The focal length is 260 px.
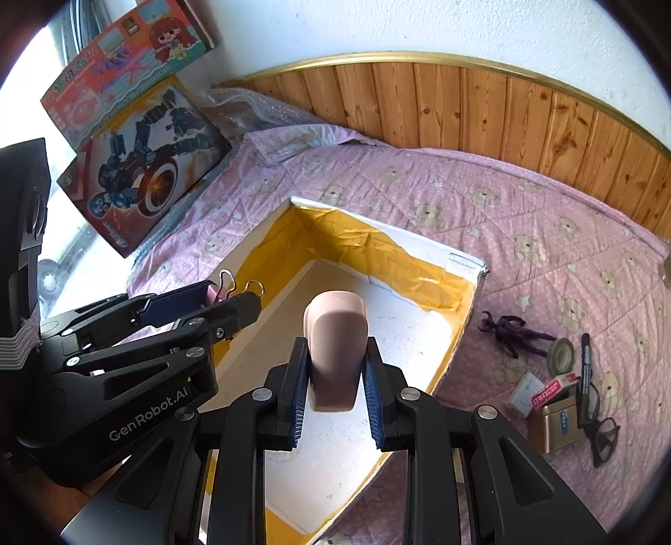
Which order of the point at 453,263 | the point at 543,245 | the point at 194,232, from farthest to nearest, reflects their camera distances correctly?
the point at 194,232, the point at 543,245, the point at 453,263

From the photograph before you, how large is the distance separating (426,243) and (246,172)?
52.9 cm

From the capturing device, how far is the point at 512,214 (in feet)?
1.169

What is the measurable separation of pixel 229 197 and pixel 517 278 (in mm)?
589

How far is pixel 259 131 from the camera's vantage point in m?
0.561

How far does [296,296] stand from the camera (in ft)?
1.165

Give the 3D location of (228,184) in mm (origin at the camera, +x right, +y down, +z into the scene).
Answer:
(-255, -229, 570)

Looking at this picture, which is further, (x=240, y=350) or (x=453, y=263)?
(x=240, y=350)

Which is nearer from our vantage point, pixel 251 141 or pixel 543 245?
pixel 543 245

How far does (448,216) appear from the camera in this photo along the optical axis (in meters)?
0.380

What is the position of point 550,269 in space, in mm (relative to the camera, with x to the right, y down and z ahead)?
(322, -12, 282)

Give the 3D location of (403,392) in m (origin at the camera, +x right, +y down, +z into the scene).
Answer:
(0.024, 0.038, 0.079)

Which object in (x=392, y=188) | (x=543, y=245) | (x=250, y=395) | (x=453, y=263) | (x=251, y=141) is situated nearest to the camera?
(x=250, y=395)

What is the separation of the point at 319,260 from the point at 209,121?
575mm

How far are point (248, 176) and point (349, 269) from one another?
0.404 metres

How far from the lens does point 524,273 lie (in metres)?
0.291

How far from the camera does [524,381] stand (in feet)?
0.669

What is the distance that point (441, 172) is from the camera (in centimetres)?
44.7

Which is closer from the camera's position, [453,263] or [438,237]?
[453,263]

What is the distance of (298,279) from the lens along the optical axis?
1.207ft

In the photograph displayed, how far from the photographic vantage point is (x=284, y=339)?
1.055ft

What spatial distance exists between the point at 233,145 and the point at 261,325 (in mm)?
586
